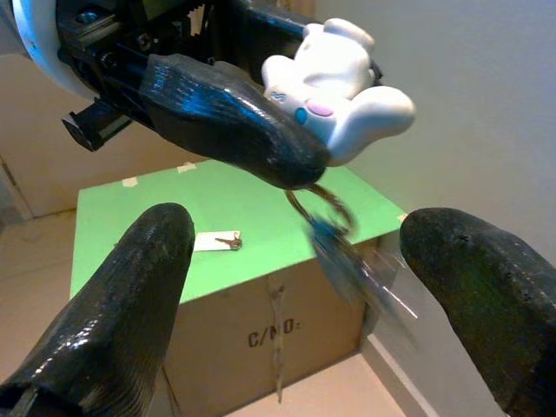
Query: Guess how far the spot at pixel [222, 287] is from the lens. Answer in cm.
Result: Maybe 54.2 centimetres.
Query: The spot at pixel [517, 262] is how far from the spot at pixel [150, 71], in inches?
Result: That's roughly 4.0 inches.
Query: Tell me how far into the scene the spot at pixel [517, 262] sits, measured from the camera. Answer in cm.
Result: It's about 6.9 centimetres away.
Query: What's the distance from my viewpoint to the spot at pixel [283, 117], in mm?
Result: About 93 millimetres.
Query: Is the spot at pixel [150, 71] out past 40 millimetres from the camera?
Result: Yep
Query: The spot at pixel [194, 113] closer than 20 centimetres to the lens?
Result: Yep
